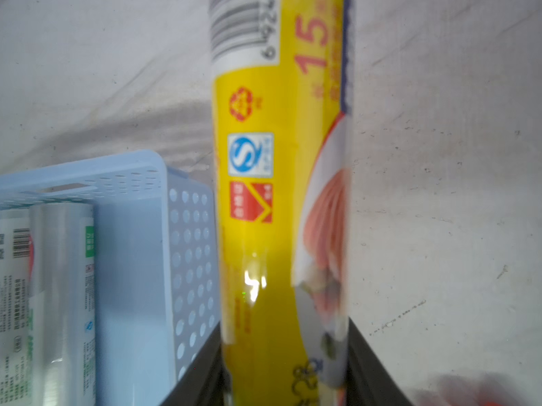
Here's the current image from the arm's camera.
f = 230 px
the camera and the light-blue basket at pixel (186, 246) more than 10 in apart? No
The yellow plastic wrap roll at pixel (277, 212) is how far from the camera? 2.5 in
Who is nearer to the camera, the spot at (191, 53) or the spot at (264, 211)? The spot at (264, 211)
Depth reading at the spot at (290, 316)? 2.6 in
